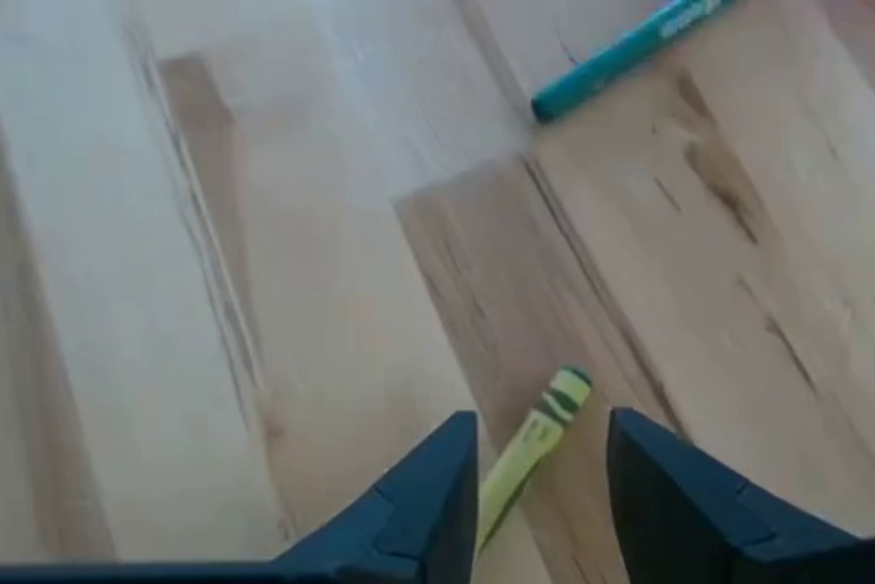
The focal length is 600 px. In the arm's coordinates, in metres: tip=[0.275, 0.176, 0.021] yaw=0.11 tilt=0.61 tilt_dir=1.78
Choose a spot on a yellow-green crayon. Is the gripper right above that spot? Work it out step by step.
Yellow-green crayon: pixel (528, 449)
Spot straight below the gripper: (536, 444)
Gap right in the image ≈ -0.002 m
Gap up in the image ≈ -0.002 m
Image right, in the arm's axes = (cos(yaw), sin(yaw)) = (cos(0.11), sin(0.11)) = (0.994, 0.110)
Image up, in the arm's axes = (-sin(yaw), cos(yaw)) = (-0.110, 0.994)
Move = gap right × image right + gap up × image up = -0.002 × (0.994, 0.110) + (-0.002) × (-0.110, 0.994) = (-0.002, -0.002) m
New position = tip + move = (0.275, 0.176) + (-0.002, -0.002) = (0.273, 0.174) m
Length of the move = √((-0.002)² + (-0.002)²) = 0.003 m
Lined up (within 0.02 m)? 0.003 < 0.02, so yes
